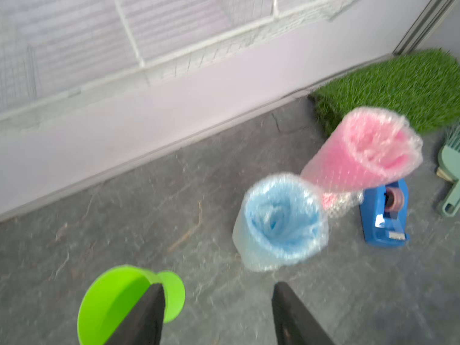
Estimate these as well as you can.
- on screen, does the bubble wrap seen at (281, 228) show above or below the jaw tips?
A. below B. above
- B
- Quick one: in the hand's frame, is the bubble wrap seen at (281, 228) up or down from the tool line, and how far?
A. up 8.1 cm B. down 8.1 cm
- B
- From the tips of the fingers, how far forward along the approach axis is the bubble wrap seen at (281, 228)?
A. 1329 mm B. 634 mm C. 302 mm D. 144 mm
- D
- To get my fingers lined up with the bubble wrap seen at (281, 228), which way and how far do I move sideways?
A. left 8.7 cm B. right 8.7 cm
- B
